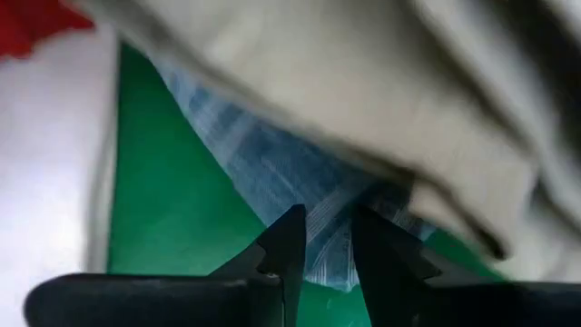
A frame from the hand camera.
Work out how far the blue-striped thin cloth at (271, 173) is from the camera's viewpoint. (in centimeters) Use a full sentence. From the lens, the blue-striped thin cloth at (271, 173) is about 12.4 cm away.
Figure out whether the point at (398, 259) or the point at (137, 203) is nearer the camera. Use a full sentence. In the comparison between the point at (137, 203) and the point at (398, 259), the closer to the camera is the point at (398, 259).
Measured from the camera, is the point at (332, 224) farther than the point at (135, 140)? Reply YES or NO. NO
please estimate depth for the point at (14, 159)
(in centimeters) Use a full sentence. Looking through the camera, the point at (14, 159) is about 11.8 cm away.
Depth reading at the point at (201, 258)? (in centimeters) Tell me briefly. The point at (201, 258) is at a depth of 11.7 cm.
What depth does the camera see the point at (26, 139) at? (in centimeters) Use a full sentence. Looking through the camera, the point at (26, 139) is about 12.3 cm away.
